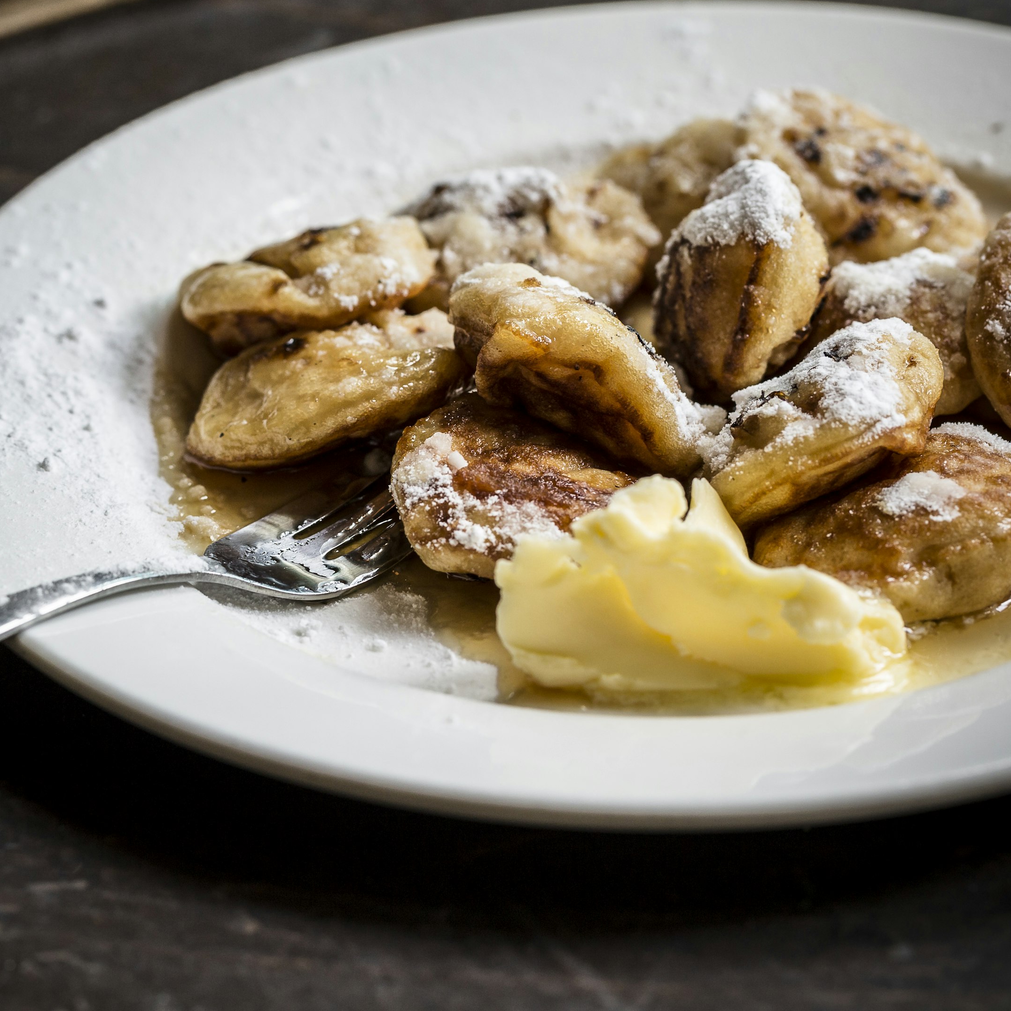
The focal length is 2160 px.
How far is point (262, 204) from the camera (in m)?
0.49
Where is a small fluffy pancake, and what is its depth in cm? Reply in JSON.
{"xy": [927, 524], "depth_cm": 36.3}
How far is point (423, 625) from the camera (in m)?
0.38
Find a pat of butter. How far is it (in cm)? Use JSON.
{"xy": [678, 604], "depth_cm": 34.8}
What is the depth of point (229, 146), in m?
0.50
